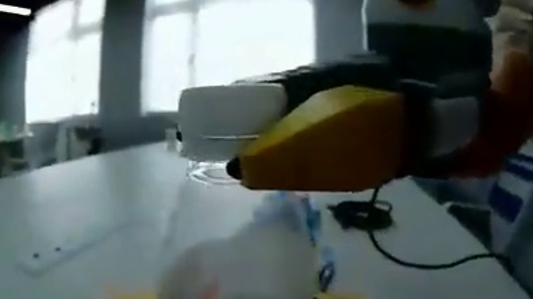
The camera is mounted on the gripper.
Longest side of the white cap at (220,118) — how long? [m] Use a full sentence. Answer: The estimated length of the white cap at (220,118) is 0.027 m.
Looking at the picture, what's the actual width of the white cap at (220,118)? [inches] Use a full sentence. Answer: To grasp the white cap at (220,118), the gripper must open about 0.7 in.
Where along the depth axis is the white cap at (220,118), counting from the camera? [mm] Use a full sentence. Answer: The distance from the camera to the white cap at (220,118) is 71 mm.
